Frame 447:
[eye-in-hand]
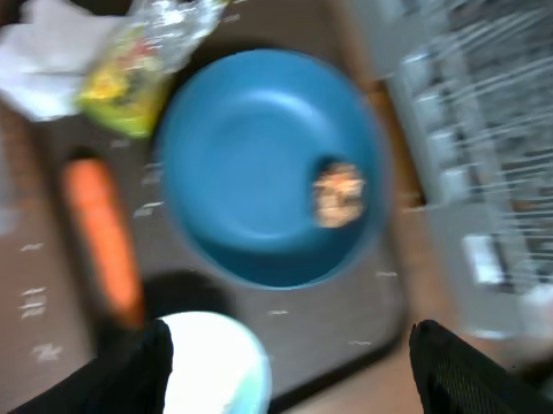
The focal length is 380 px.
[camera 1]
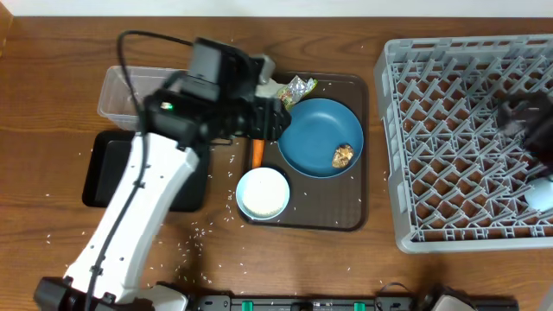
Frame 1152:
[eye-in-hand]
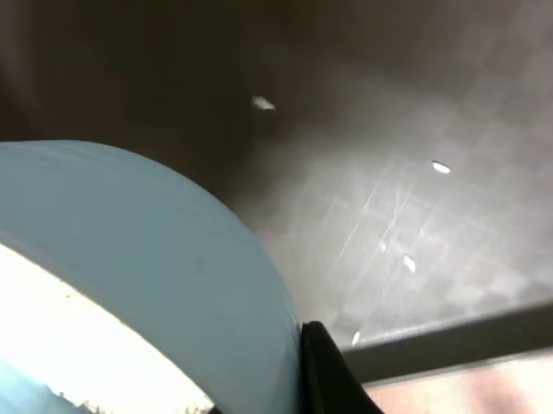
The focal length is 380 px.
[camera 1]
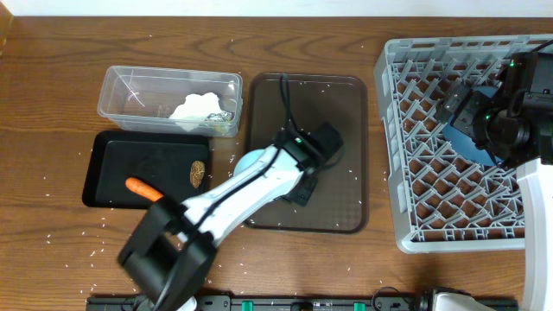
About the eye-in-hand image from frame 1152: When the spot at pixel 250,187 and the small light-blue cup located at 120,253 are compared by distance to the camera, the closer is the small light-blue cup located at 120,253.
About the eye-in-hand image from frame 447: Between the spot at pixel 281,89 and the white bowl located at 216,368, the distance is 25.5 cm.
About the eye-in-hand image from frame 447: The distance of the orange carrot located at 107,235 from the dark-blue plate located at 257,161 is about 14.2 cm.
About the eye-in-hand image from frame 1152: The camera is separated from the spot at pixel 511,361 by 15.6 cm.
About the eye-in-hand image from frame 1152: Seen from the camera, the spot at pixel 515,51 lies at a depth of 11.2 cm.
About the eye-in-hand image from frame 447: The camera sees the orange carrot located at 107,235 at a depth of 28.6 cm.
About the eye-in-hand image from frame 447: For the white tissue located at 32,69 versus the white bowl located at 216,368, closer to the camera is the white tissue.
